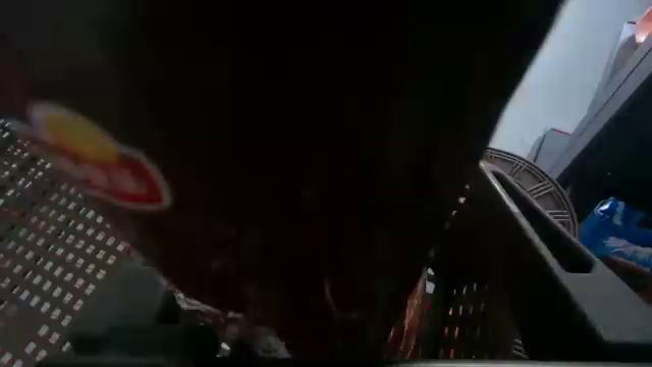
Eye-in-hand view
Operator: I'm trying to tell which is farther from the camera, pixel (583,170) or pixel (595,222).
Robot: pixel (583,170)
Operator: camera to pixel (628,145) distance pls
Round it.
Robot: Maybe 18 inches.
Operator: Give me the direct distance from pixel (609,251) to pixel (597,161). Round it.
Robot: approx 6 inches
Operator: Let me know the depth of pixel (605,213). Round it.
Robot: 17 inches or so.
